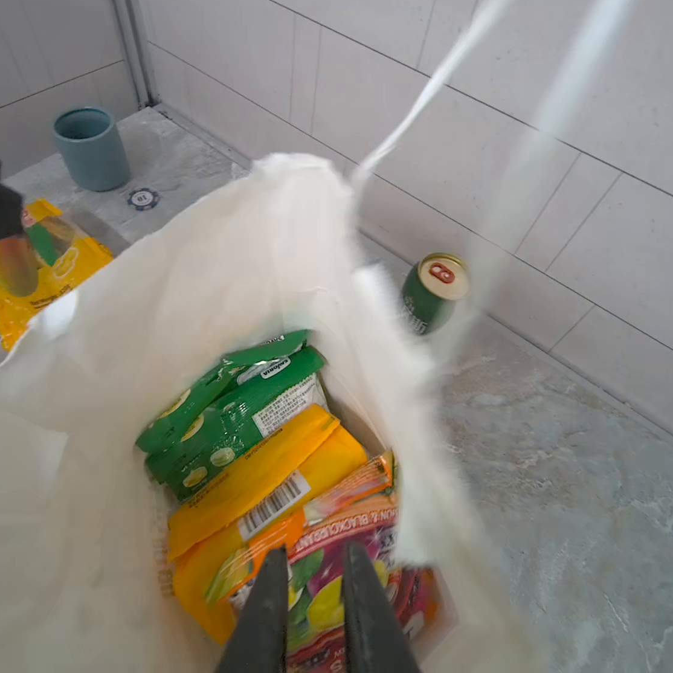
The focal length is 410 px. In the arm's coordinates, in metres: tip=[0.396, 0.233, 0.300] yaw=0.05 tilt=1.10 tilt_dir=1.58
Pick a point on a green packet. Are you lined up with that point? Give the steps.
Green packet: pixel (249, 414)
Where the gripper would land, going straight down: (280, 632)
Offset right in the image ≈ -0.030 m
Offset up in the image ≈ 0.112 m
Image right, in the arm's axes = (cos(yaw), sin(yaw)) = (cos(0.05), sin(0.05)) = (0.999, 0.050)
Image up, in the arm's axes = (-sin(yaw), cos(yaw)) = (-0.050, 0.999)
Move = offset right × image right + offset up × image up = -0.030 × (0.999, 0.050) + 0.112 × (-0.050, 0.999) = (-0.036, 0.110) m
Goal = tip + move = (0.396, 0.233) + (-0.036, 0.110) = (0.360, 0.343) m
Length of the move = √((-0.036)² + 0.110²) = 0.116 m
Lined up (within 0.02 m)? 0.116 ≥ 0.02, so no
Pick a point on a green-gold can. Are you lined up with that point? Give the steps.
Green-gold can: pixel (434, 289)
Where the gripper would land, going straight down: (280, 632)
Offset right in the image ≈ 0.126 m
Offset up in the image ≈ 0.234 m
Image right, in the arm's axes = (cos(yaw), sin(yaw)) = (cos(0.05), sin(0.05)) = (0.999, 0.050)
Image up, in the arm's axes = (-sin(yaw), cos(yaw)) = (-0.050, 0.999)
Move = offset right × image right + offset up × image up = 0.126 × (0.999, 0.050) + 0.234 × (-0.050, 0.999) = (0.114, 0.240) m
Goal = tip + move = (0.396, 0.233) + (0.114, 0.240) = (0.510, 0.473) m
Length of the move = √(0.114² + 0.240²) = 0.266 m
Lined up (within 0.02 m)? 0.266 ≥ 0.02, so no
